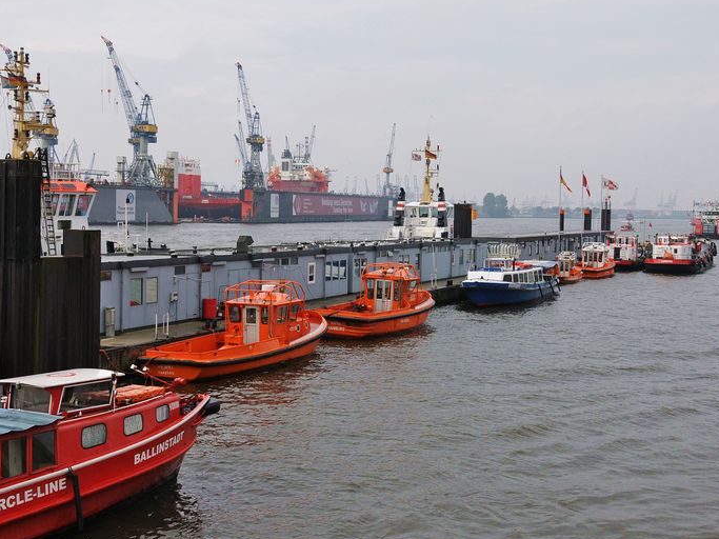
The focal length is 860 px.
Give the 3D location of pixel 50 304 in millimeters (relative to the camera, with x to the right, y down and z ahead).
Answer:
(-6999, 798, 19425)

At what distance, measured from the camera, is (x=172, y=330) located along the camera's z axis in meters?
31.2

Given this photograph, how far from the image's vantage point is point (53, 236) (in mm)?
28762

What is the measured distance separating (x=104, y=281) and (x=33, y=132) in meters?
6.60

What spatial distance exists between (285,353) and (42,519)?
1565 cm

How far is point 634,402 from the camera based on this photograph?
26.7 metres

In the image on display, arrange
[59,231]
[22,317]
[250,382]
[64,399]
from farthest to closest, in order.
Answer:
[59,231]
[250,382]
[22,317]
[64,399]

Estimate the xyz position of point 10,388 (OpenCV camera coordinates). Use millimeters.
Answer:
(-6513, 2227, 16002)

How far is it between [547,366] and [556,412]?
714cm

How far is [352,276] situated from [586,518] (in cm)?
2960

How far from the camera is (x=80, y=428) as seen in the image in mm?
15006

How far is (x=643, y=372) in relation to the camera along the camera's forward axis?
3170 cm

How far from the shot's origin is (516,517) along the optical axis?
17.0m

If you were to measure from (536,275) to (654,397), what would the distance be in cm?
2584

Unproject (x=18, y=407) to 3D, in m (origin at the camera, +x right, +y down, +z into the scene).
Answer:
(-6.22, 2.52, 15.66)

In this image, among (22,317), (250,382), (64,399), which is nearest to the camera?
(64,399)

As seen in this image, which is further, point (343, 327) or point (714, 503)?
point (343, 327)

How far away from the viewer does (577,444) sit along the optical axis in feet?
71.9

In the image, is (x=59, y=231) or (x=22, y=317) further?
(x=59, y=231)

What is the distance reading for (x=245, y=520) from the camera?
53.7ft

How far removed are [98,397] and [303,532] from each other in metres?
4.59

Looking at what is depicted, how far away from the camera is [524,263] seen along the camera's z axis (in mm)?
56635
